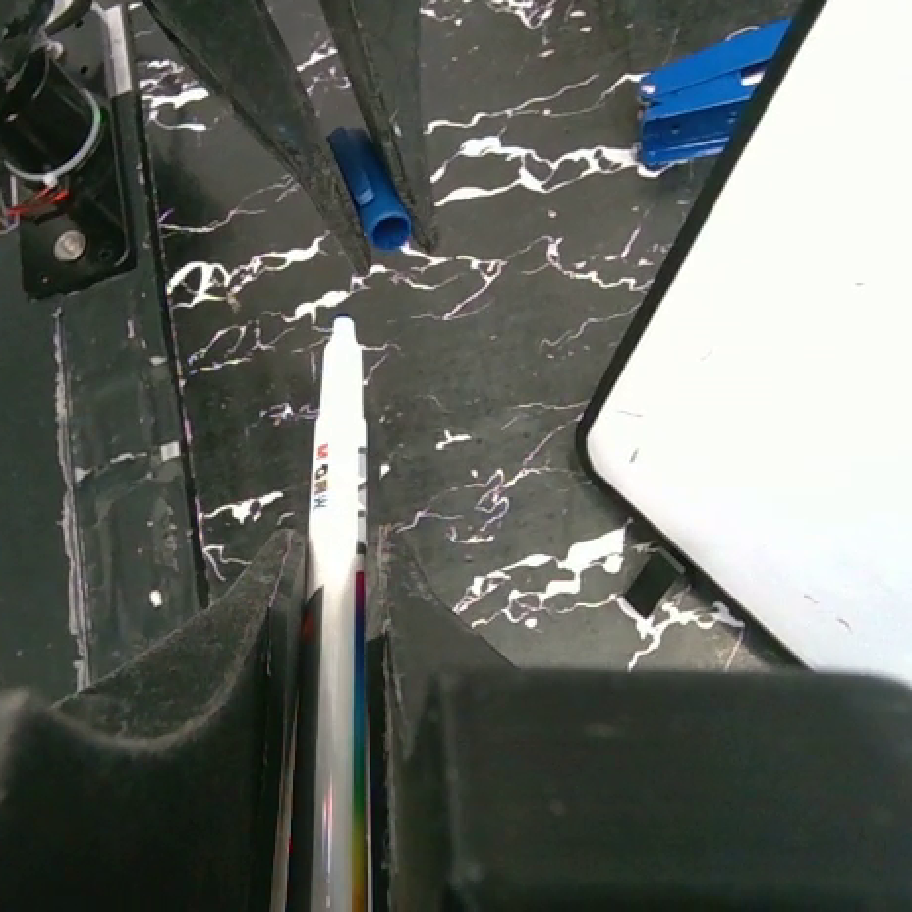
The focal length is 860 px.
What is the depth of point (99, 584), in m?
0.427
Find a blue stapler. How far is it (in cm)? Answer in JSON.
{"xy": [694, 91], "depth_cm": 38.9}
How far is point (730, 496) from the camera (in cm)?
30.5
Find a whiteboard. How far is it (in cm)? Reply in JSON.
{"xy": [897, 425], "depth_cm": 24.9}
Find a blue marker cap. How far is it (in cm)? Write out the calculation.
Pixel: (382, 213)
Edge pixels: (342, 129), (397, 248)
Span in the image = √((397 − 342)² + (248 − 129)²) = 131 px
Real span ≈ 3.3 cm
Distance from the camera = focal length × real span / span in the image = 860 × 3.3 / 131 = 21.7 cm
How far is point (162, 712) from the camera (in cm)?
7.1
